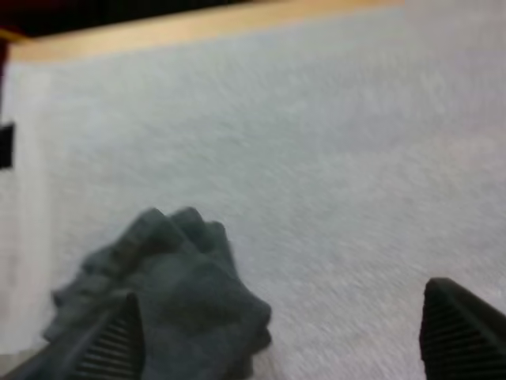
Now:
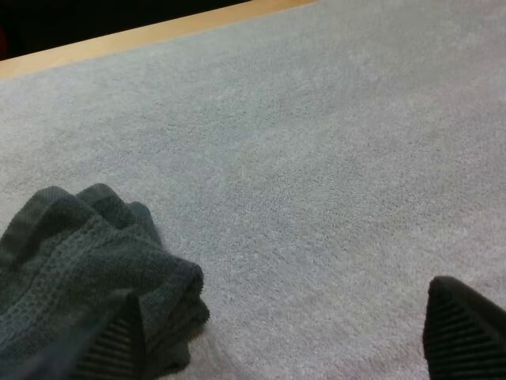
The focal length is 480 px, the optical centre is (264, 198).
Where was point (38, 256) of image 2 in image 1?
[140, 271]
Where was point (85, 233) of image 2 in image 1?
[179, 258]
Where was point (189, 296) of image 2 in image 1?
[259, 330]
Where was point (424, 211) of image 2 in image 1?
[467, 268]
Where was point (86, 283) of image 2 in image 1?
[179, 307]
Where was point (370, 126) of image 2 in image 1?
[430, 166]
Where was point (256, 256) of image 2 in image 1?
[313, 286]
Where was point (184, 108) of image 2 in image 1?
[259, 117]
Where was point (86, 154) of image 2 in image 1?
[170, 156]
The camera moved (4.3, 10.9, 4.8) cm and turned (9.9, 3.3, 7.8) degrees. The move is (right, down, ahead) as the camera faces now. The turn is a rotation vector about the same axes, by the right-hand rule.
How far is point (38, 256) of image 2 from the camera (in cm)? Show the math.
In image 1: (140, 271)
Lens distortion: small
Corrected for the turn = (140, 271) rotated by (-9.9, -3.3, -7.8) degrees = (121, 380)
Shift in y = 380 − 256 = 124 px
Pixels from centre = 380 − 198 = 182 px
Depth = (focal length × move down − pixels from centre × move ahead) / shift = (480 × 10.9 − 182 × 4.8) / 124 = (5232 − 873.6) / 124 = 4358.4 / 124 = 35.1 cm
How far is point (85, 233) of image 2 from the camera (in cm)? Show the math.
In image 1: (179, 258)
Lens distortion: small
Corrected for the turn = (179, 258) rotated by (-9.9, -3.3, -7.8) degrees = (161, 360)
Shift in y = 360 − 233 = 127 px
Pixels from centre = 360 − 198 = 162 px
Depth = (focal length × move down − pixels from centre × move ahead) / shift = (480 × 10.9 − 162 × 4.8) / 127 = (5232 − 777.6) / 127 = 4454.4 / 127 = 35.1 cm
